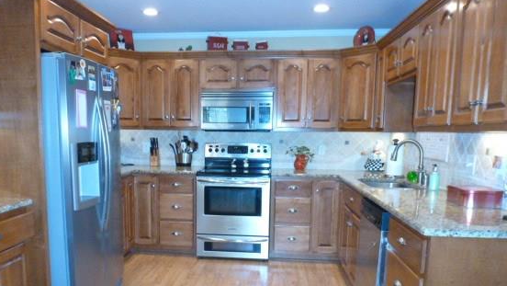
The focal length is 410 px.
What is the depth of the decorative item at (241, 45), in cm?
426.5
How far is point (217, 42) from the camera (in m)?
4.337
